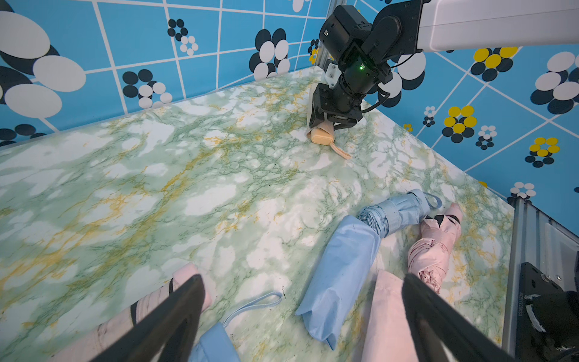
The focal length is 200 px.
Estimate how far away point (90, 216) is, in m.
0.280
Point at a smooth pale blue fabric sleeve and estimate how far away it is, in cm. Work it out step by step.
Pixel: (340, 273)
Opposite edges: (312, 336), (363, 222)
Size in pixels = √((363 - 312)² + (336 - 222)²) = 125 px
Real size ≈ 16.7 cm
Distance = focal length · real size / size in pixels = 200 · 16.7 / 125 = 26.7 cm
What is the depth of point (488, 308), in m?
0.336
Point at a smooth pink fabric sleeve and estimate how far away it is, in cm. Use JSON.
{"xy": [389, 344], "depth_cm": 24.4}
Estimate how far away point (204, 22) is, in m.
0.446
